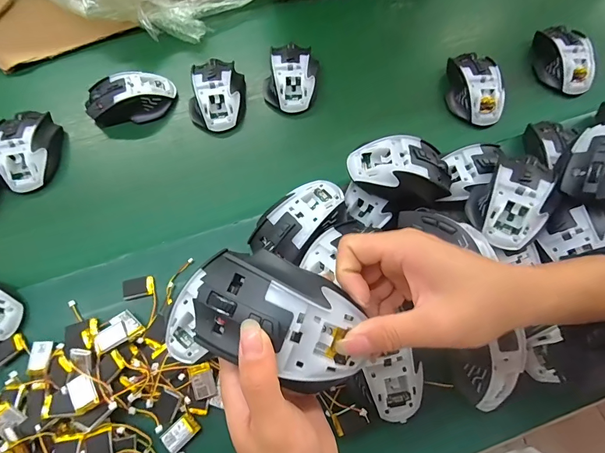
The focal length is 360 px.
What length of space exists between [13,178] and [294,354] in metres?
0.44

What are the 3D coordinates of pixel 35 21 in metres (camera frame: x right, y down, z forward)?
(-0.408, -0.313, 0.543)

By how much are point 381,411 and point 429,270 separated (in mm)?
183

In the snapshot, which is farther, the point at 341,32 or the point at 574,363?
the point at 341,32

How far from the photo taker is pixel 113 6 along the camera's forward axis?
0.52 metres

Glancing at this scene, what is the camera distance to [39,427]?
1.049ft

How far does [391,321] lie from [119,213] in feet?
1.24

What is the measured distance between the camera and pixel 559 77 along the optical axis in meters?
0.51

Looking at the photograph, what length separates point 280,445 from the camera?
0.638 feet

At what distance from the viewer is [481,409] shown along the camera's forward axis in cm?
33.3

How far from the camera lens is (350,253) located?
238 mm

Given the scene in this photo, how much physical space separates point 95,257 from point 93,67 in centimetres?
30.8

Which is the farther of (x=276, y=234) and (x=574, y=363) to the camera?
(x=276, y=234)

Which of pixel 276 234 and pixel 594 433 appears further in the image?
pixel 594 433

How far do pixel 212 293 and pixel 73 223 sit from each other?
12.67 inches

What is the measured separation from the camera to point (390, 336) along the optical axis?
0.715ft

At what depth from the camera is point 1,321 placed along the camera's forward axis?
0.37m

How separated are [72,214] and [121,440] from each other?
27.3 centimetres

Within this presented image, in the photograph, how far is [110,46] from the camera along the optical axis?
21.90 inches

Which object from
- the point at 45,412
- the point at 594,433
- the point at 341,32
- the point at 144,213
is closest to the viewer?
the point at 45,412

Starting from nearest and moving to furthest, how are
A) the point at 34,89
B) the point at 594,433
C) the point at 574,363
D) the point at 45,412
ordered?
the point at 574,363, the point at 45,412, the point at 34,89, the point at 594,433

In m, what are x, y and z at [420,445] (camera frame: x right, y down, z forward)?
(0.108, 0.202, 0.337)

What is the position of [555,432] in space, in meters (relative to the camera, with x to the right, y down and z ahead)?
(0.732, 0.597, 1.057)
